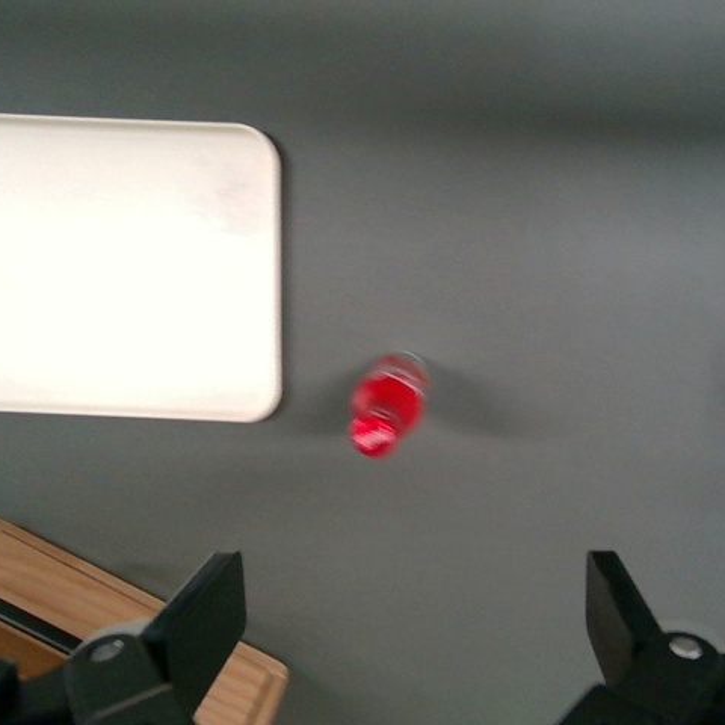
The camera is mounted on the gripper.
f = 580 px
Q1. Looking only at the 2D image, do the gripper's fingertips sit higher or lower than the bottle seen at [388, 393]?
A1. The gripper's fingertips are lower in the 2D image.

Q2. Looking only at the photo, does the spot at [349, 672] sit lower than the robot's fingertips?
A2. Yes.

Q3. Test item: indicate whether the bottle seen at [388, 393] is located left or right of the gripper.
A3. The answer is left.

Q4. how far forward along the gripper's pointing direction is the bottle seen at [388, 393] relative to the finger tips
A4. 26.8 centimeters in the pointing direction.

